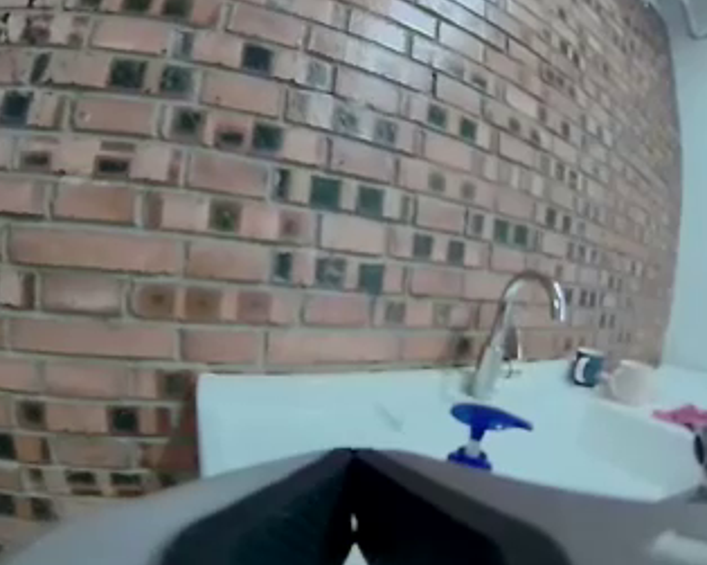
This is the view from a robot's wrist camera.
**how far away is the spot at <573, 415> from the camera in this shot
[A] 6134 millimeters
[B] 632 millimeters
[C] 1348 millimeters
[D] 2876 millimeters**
B

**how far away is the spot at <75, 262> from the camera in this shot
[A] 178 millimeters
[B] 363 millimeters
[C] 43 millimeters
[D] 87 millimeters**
B

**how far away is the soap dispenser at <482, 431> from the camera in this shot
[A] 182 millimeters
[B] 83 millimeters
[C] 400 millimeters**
A

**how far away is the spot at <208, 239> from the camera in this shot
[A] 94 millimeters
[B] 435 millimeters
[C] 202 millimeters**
B

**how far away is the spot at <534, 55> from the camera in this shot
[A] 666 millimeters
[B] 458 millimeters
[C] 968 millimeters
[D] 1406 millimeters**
A

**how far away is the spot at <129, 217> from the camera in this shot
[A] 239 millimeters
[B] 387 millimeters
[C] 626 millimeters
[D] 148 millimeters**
B

